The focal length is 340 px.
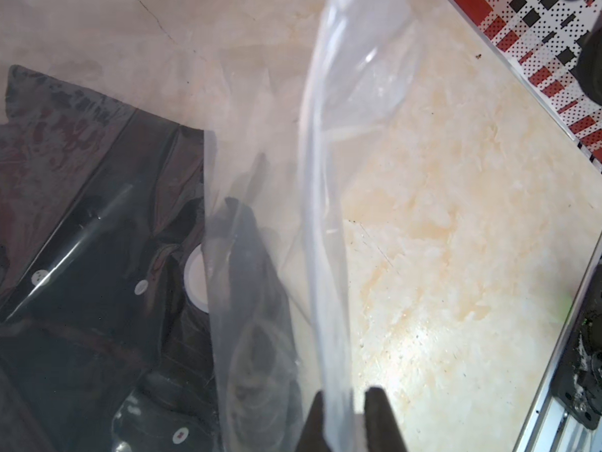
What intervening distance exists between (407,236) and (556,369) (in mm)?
244

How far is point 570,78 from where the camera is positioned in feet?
1.600

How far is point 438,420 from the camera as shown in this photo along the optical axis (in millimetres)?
342

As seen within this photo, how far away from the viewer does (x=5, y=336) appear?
0.243 m

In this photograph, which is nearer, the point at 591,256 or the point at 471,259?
the point at 471,259

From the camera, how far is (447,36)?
0.461 m

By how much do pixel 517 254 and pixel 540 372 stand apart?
13.5cm

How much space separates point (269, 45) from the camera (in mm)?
390

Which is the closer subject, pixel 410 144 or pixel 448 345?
pixel 448 345

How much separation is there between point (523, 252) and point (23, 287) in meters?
0.498

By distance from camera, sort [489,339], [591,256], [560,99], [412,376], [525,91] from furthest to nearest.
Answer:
1. [560,99]
2. [525,91]
3. [591,256]
4. [489,339]
5. [412,376]

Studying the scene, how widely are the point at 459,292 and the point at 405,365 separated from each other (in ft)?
0.342

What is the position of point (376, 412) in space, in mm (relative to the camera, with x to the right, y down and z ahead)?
(19, 42, 81)

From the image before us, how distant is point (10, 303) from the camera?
25.1cm

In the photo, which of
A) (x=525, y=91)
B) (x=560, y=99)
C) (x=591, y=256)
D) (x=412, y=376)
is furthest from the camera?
(x=560, y=99)

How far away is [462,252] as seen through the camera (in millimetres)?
390

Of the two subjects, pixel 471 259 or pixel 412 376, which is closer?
pixel 412 376

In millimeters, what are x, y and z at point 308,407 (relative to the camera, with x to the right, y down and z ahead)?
(8, 136, 280)

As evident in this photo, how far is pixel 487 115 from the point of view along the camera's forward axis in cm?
44.6

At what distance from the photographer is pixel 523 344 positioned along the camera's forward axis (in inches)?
15.00

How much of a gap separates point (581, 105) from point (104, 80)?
0.673 m

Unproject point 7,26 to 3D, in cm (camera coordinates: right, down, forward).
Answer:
(-26.1, -17.0, 34.0)

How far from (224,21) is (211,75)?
67 mm
